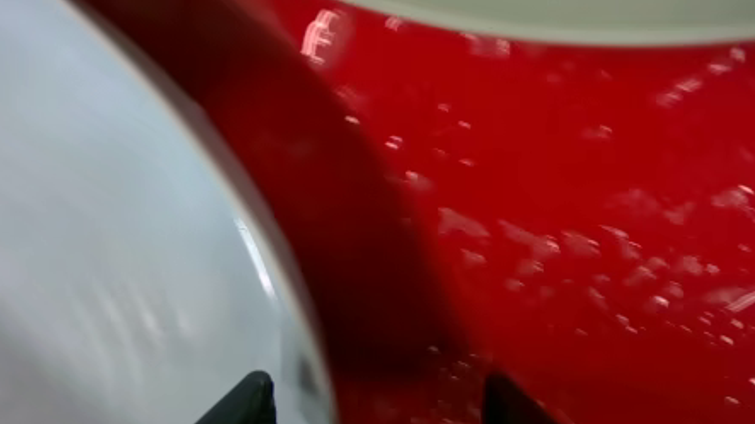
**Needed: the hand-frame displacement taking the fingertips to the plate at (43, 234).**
6 cm left, then 2 cm up, then 2 cm forward.

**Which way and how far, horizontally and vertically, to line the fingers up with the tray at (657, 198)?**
4 cm right, then 4 cm up.

